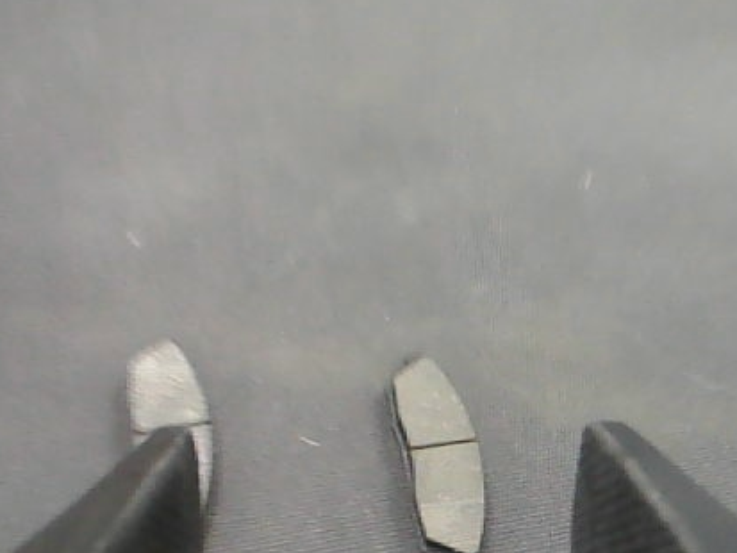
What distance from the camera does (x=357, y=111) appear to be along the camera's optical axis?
57.7 cm

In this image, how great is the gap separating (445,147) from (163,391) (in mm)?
246

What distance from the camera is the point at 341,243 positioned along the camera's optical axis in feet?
1.65

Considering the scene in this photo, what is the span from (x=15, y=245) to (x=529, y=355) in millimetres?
283

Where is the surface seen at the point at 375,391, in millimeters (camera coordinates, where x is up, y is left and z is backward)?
(-58, -3, -441)

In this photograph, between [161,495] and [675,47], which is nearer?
[161,495]

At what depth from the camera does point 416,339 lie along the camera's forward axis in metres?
0.46

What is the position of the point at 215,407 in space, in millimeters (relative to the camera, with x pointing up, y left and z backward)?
(-64, 75, -429)

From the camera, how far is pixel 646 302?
490 millimetres

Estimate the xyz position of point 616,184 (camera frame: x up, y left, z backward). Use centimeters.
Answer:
(5.8, -15.6, -55.0)

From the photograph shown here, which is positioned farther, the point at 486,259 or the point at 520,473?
the point at 486,259

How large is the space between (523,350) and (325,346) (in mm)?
105

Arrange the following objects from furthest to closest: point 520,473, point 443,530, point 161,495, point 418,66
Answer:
point 418,66 > point 520,473 > point 443,530 > point 161,495

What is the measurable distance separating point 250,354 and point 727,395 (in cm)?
24.7

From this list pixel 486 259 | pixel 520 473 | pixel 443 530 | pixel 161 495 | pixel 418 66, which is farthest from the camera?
pixel 418 66

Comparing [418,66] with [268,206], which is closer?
[268,206]

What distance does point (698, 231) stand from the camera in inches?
20.79

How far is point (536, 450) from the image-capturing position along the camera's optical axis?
0.43 m

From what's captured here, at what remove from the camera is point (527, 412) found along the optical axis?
439mm

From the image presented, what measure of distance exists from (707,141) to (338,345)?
301mm

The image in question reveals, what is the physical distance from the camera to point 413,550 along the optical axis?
1.283ft

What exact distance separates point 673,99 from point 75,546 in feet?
1.95

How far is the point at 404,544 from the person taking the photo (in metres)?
0.39
